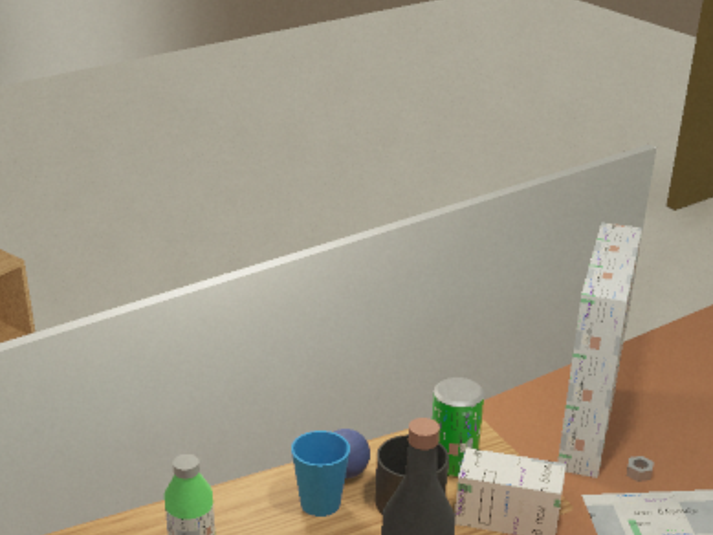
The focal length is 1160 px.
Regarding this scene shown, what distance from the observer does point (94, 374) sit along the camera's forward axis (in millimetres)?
1669

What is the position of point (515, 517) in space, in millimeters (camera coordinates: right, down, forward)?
(199, 311, 1421)

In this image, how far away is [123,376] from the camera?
1.702 m

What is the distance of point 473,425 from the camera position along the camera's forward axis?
1.501 meters

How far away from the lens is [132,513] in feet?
4.779

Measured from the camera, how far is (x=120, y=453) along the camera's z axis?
1754 millimetres

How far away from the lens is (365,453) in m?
1.504

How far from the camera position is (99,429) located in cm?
171.3

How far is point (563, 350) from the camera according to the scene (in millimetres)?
2331

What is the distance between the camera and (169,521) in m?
1.325

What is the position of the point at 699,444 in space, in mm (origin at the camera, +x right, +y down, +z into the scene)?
(480, 248, 1614)
